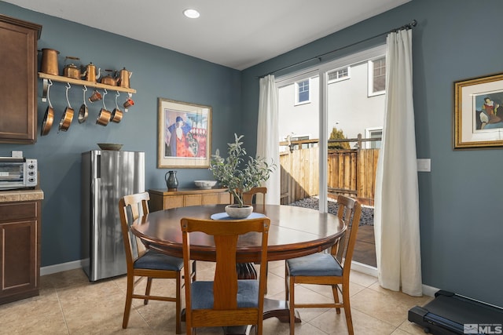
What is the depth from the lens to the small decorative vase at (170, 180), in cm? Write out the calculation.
Edge pixels: (169, 170), (173, 190)
True size across the line of sight ≈ 26.2 cm
Size in the image = √((173 - 169)² + (190 - 170)²) = 20 px
Focal length ≈ 280 px
Depth = focal length × true size / size in the image = 280 × 26.2 / 20 = 366.8 cm
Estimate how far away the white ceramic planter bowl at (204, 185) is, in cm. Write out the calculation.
Edge pixels: (194, 183), (216, 183)
True size across the line of sight ≈ 31.5 cm
Size in the image = 216 - 194 = 22 px
Depth = focal length × true size / size in the image = 280 × 31.5 / 22 = 400.9 cm
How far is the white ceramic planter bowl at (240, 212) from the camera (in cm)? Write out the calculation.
Edge pixels: (225, 210), (253, 210)
True size across the line of sight ≈ 20.6 cm
Size in the image = 253 - 225 = 28 px
Depth = focal length × true size / size in the image = 280 × 20.6 / 28 = 206.0 cm
